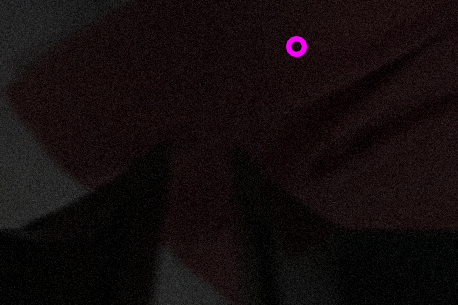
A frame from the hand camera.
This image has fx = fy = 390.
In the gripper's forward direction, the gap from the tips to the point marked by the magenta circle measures 40 mm.
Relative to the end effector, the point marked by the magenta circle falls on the right.
